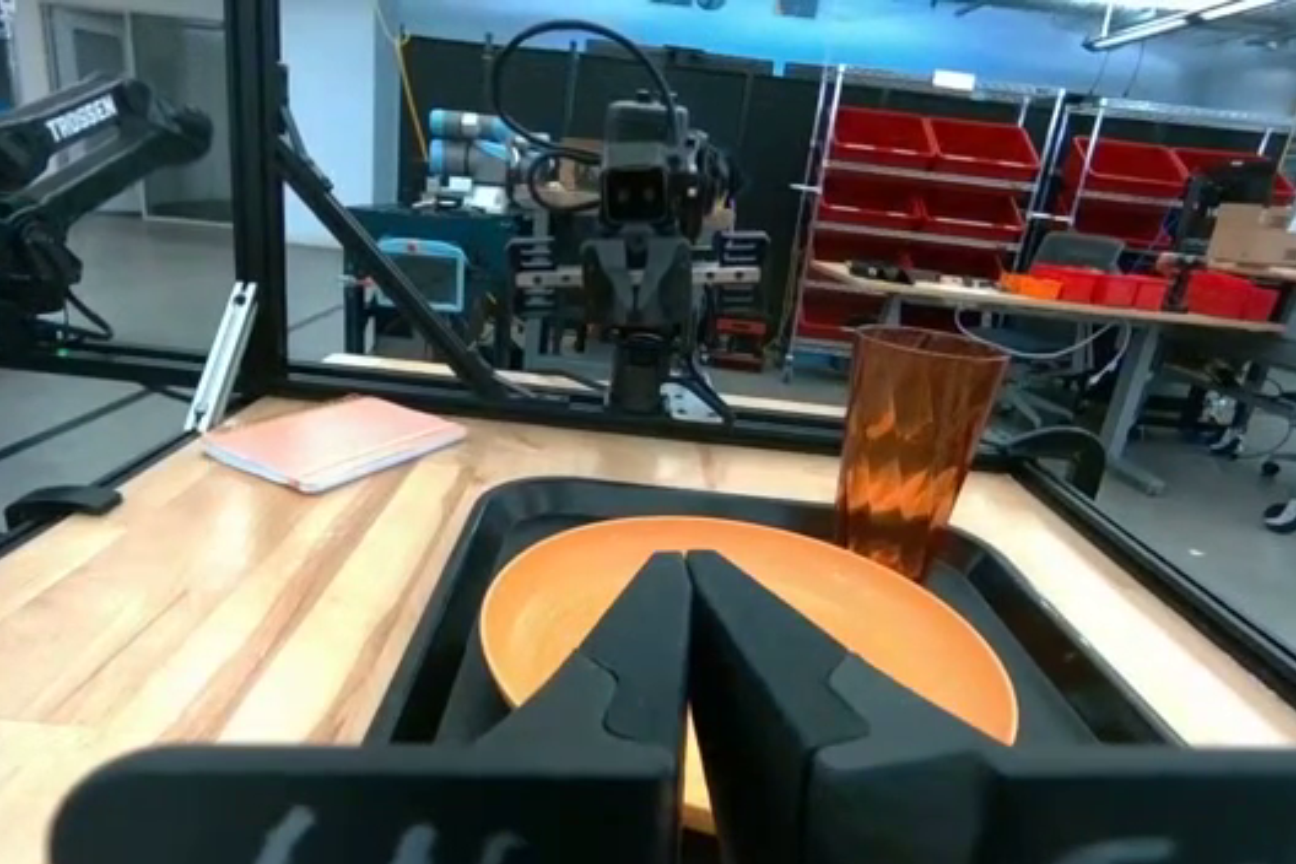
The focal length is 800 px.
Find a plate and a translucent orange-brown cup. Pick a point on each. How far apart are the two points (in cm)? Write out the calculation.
Plate: pixel (884, 617), depth ≈ 43.1 cm
Translucent orange-brown cup: pixel (924, 371), depth ≈ 45.2 cm
Gap in the image plane ≈ 13.9 cm
Depth gap = 45.2 - 43.1 = 2.1 cm
Straight-line distance = sqrt(gap in the image plane^2 + depth gap^2) = sqrt(13.9^2 + 2.1^2) = 14.1 cm
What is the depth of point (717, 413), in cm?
76.6
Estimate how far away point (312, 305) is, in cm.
363.9
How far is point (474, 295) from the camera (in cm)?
263.6
